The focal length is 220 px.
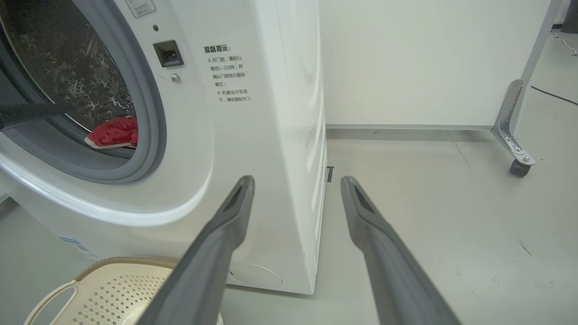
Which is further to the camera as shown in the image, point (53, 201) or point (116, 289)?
point (116, 289)

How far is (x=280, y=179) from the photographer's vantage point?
0.246 metres

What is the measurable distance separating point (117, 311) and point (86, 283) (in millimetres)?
97

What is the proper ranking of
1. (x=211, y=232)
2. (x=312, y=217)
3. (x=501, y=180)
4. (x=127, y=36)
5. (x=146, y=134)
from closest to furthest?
(x=211, y=232) → (x=127, y=36) → (x=146, y=134) → (x=312, y=217) → (x=501, y=180)

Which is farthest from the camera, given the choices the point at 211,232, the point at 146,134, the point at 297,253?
the point at 297,253

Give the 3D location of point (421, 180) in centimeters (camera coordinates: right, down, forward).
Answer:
(40.0, 1.0, 66.2)

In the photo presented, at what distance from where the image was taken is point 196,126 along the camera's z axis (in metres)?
0.238

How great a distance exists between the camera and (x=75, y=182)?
35.5 centimetres

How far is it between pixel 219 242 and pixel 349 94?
2.477 ft

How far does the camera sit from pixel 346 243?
53.4cm

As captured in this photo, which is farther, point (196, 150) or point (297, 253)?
point (297, 253)

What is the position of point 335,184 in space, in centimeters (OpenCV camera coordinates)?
(14.7, 2.1, 69.5)

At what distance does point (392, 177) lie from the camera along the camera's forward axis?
2.271 feet

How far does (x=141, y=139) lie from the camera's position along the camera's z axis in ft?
0.857

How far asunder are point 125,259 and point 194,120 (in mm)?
340

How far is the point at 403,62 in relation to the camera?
0.635 meters

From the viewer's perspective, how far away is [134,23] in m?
0.184

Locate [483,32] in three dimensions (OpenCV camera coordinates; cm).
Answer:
(50.1, -37.2, 54.1)

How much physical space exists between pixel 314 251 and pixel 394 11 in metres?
0.630

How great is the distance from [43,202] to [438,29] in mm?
959

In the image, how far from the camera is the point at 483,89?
628mm

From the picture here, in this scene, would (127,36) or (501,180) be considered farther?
(501,180)

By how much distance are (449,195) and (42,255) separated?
47.56 inches
